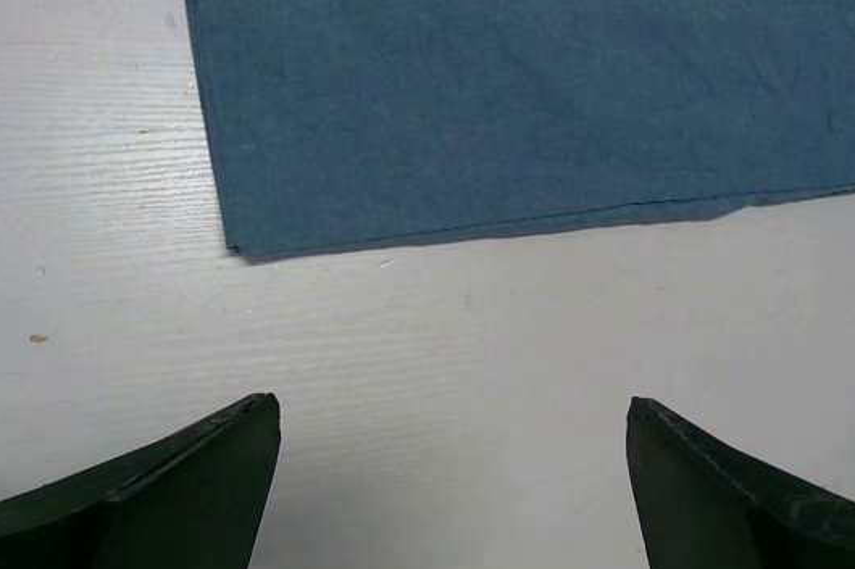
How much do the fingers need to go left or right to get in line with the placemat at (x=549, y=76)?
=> 46 mm right.
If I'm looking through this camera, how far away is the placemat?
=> About 344 mm from the camera.
